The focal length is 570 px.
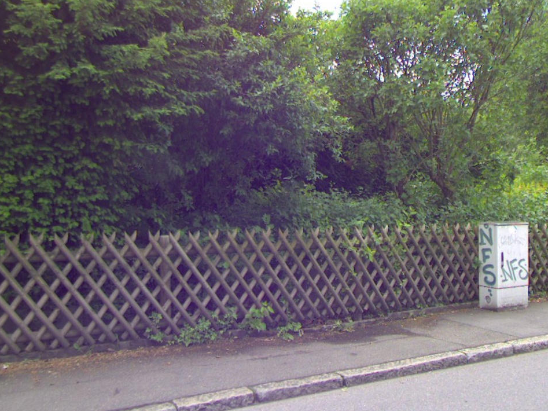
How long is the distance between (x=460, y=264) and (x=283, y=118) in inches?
132

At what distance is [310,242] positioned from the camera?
643 centimetres

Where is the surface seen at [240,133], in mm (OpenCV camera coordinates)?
(-357, -742, 6069)

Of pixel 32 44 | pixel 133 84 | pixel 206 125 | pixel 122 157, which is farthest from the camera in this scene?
pixel 206 125

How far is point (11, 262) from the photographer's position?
4.87 m

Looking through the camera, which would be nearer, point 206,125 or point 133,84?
point 133,84

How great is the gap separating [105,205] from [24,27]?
1884 mm

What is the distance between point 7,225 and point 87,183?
0.78 meters

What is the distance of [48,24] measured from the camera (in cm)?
454

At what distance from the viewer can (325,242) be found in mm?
6544

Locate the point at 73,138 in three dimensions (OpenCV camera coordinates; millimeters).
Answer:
(-1821, -584, 5156)

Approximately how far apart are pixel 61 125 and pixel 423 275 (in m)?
4.69

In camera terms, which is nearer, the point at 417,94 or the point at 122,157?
the point at 122,157

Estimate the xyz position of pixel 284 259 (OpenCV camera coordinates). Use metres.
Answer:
(0.12, 0.59, 6.57)

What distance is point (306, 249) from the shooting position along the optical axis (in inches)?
266

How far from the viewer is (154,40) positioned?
4563mm

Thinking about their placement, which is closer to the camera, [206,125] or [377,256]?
[206,125]

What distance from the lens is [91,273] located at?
5725 millimetres

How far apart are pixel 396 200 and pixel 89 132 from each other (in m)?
4.71

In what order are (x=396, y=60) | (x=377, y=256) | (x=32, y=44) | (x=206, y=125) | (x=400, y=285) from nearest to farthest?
(x=32, y=44) < (x=206, y=125) < (x=377, y=256) < (x=400, y=285) < (x=396, y=60)

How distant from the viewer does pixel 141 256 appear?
238 inches

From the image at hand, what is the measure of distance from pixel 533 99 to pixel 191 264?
11547mm

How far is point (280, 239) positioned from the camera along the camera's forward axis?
20.5ft
